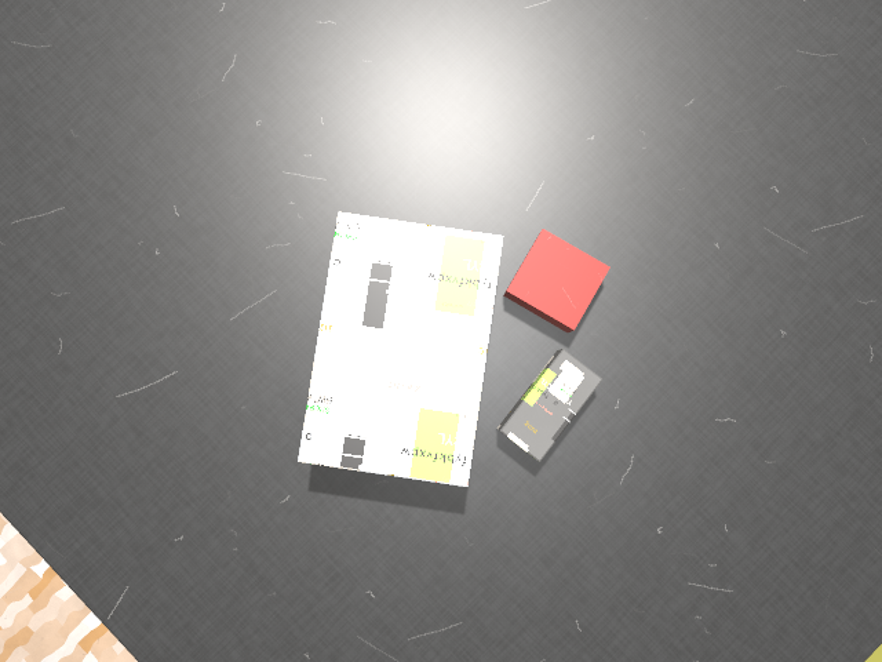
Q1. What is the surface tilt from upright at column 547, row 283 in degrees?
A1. 90°

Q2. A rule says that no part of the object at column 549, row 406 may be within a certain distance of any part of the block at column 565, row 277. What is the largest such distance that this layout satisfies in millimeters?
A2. 12 millimeters

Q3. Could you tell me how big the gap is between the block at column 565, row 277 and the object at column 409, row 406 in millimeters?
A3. 7 millimeters

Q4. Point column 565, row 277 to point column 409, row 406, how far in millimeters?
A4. 116 millimeters

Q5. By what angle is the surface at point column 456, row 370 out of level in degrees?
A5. 0°

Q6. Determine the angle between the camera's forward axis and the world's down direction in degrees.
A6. 5°

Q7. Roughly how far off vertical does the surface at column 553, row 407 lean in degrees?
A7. 90°

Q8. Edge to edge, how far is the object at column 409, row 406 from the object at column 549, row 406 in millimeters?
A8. 15 millimeters

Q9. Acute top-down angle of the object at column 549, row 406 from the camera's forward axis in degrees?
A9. 35°

